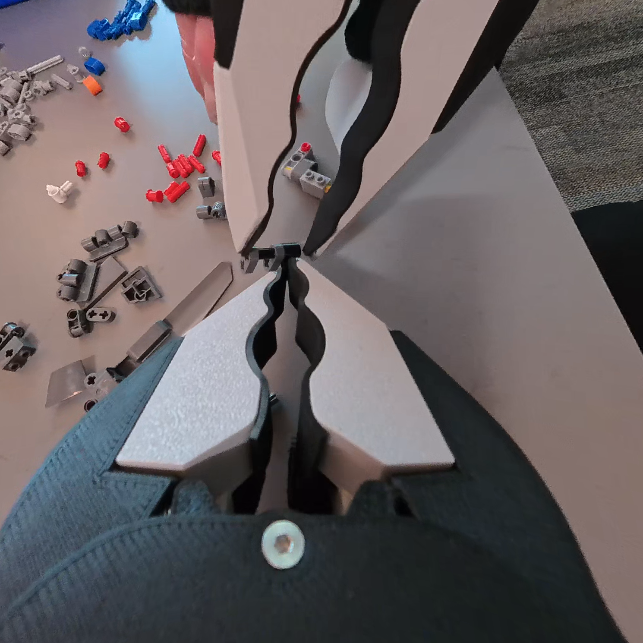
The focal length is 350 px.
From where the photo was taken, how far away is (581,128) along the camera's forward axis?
43.24 inches

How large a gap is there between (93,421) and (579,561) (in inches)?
3.38

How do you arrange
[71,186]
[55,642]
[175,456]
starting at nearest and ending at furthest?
[55,642] < [175,456] < [71,186]

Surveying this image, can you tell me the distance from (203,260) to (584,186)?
3.972ft

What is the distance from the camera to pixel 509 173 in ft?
0.619

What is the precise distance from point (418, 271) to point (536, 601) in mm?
142

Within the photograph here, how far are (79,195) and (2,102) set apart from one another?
0.135m

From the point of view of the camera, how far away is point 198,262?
0.187 m

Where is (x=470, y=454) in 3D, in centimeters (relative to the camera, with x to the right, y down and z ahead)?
(2.7, 2.4, 7.0)

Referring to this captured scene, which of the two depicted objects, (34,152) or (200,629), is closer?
(200,629)

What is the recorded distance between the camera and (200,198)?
201 millimetres

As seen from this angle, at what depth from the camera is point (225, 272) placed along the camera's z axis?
0.182 metres

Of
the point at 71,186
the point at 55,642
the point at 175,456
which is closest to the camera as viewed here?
the point at 55,642

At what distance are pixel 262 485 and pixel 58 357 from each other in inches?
5.15

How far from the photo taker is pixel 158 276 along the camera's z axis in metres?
0.187

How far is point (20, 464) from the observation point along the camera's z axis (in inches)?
6.29

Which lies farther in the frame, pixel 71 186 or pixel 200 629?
pixel 71 186

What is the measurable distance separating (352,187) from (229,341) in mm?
74

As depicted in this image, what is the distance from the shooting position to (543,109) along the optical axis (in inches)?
44.48

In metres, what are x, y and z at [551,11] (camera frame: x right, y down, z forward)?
(0.794, -1.101, 1.262)

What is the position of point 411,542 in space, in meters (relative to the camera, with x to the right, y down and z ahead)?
(0.012, 0.031, 0.053)

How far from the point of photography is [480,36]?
103 millimetres

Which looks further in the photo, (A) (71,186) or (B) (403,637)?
(A) (71,186)
